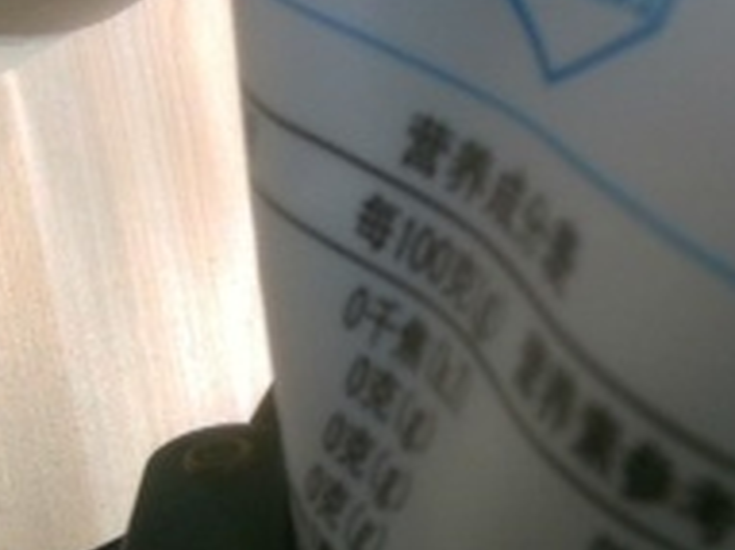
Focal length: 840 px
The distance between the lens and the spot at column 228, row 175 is 23 centimeters.
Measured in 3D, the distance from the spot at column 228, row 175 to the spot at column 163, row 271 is 4 centimeters.
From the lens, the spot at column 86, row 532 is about 16 centimeters away.
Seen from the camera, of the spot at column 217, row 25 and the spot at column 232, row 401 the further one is the spot at column 217, row 25.
